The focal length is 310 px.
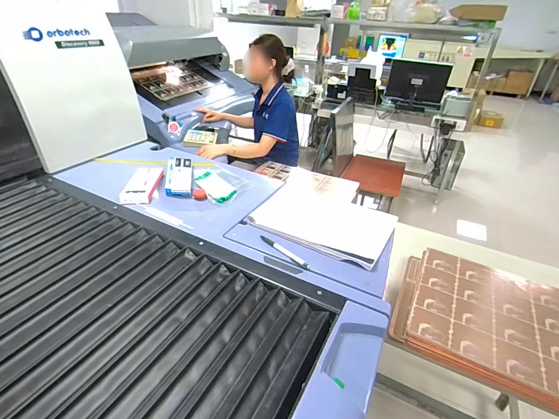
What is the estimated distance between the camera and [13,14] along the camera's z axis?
80.0 centimetres

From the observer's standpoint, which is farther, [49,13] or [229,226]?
[49,13]

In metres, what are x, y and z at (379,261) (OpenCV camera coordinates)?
(0.209, 0.109, 0.654)

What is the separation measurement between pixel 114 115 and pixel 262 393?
40.00 inches

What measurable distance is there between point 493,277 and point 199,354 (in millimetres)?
801

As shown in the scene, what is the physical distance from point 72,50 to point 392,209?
252.4 centimetres

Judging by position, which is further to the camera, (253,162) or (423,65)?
(423,65)

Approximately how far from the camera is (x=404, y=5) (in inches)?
81.91

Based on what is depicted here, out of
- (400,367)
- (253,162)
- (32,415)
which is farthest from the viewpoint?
(253,162)

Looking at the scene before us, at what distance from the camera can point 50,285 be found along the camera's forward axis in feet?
1.89

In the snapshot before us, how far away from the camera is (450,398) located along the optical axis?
1.36 metres

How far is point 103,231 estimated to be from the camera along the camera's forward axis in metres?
0.71

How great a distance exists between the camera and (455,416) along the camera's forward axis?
815 mm

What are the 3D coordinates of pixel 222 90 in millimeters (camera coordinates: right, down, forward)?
(-403, -842, 2204)

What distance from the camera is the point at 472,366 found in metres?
0.65

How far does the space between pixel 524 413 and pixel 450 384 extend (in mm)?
265

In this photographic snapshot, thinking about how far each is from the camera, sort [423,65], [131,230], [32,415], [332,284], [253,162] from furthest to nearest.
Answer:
[423,65] > [253,162] > [131,230] > [332,284] > [32,415]

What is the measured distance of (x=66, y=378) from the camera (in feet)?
1.45

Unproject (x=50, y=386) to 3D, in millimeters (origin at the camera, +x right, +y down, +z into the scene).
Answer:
(-316, 244, 431)

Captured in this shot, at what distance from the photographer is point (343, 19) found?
7.720ft

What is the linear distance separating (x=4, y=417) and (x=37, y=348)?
9.3 cm

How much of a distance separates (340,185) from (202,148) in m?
0.69

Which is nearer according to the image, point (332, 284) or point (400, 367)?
point (332, 284)
